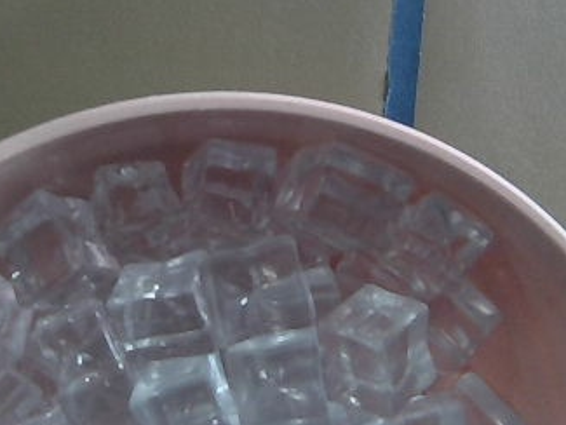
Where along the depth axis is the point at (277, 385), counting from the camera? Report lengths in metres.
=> 0.205 m
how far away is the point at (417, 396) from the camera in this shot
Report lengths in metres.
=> 0.216 m
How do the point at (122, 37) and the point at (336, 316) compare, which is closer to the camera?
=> The point at (336, 316)
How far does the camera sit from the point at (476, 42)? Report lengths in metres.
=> 0.262 m
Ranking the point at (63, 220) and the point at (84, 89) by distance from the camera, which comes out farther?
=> The point at (84, 89)
